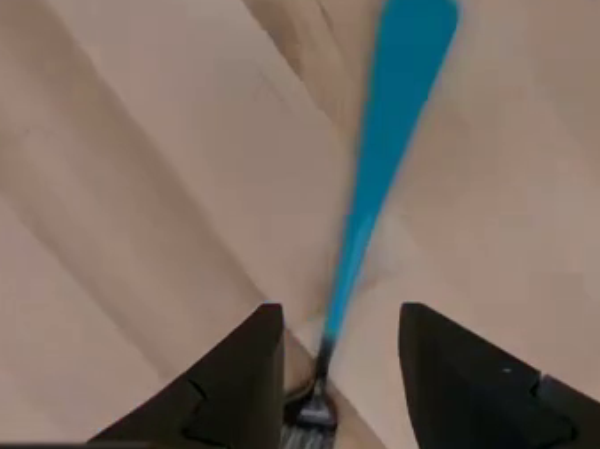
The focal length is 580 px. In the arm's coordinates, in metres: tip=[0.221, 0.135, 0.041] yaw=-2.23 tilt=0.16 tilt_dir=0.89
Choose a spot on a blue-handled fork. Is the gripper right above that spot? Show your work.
Blue-handled fork: at (366, 162)
Spot straight below the gripper: (366, 228)
Gap right in the picture: about -0.001 m
Gap up in the picture: about 0.018 m
Picture right, in the arm's axes = (cos(yaw), sin(yaw)) = (cos(-2.23), sin(-2.23)) = (-0.612, -0.790)
Picture up, in the arm's axes = (-sin(yaw), cos(yaw)) = (0.790, -0.612)
Move = gap right * picture right + gap up * picture up = -0.001 * (-0.612, -0.790) + 0.018 * (0.790, -0.612) = (0.015, -0.010) m
New position = tip + move = (0.221, 0.135) + (0.015, -0.010) = (0.236, 0.125) m
Length of the move = sqrt(0.015^2 + (-0.010)^2) = 0.018 m
Lined up (within 0.02 m)? 0.018 < 0.02, so yes
